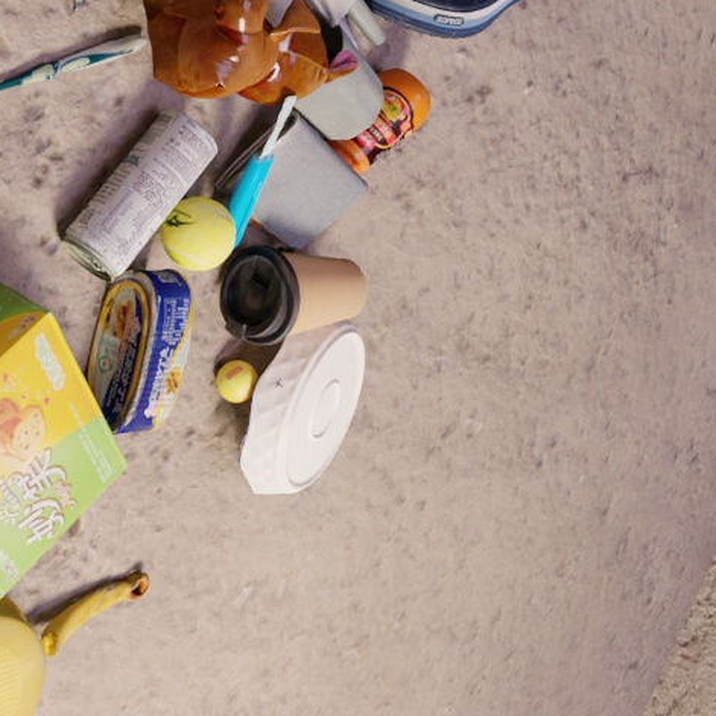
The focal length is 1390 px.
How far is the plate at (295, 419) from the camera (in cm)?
141.8
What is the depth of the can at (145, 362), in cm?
120.4
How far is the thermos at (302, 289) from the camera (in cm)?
132.9
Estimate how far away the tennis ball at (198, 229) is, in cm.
121.9
